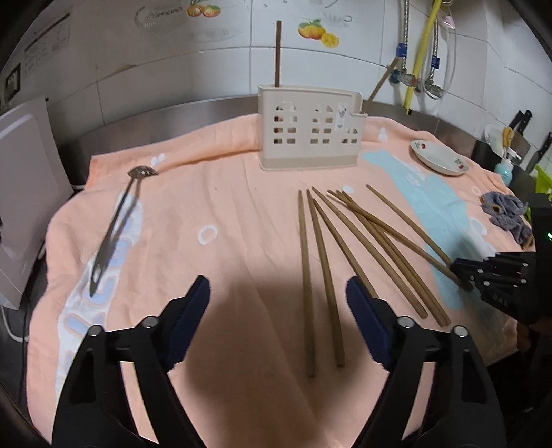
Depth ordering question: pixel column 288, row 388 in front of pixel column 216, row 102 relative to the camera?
yes
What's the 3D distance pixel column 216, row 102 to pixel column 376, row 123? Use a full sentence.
The real-world distance between pixel column 216, row 102 and pixel column 376, row 123 is approximately 0.392 metres.
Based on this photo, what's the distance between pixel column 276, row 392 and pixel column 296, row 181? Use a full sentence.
Measured point to point, pixel column 276, row 392 and pixel column 296, row 181 are 0.286 metres apart.
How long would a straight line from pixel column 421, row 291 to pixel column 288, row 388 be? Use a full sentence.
In the real scene, pixel column 421, row 291 and pixel column 288, row 388 are separated by 0.163 metres, point to point.
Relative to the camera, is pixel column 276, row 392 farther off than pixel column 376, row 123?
no
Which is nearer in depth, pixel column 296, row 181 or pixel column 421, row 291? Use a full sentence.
Weighing pixel column 296, row 181 against pixel column 421, row 291 for camera distance, the nearer is pixel column 421, row 291.
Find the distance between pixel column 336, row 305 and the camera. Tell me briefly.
The depth of pixel column 336, row 305 is 0.177 metres.
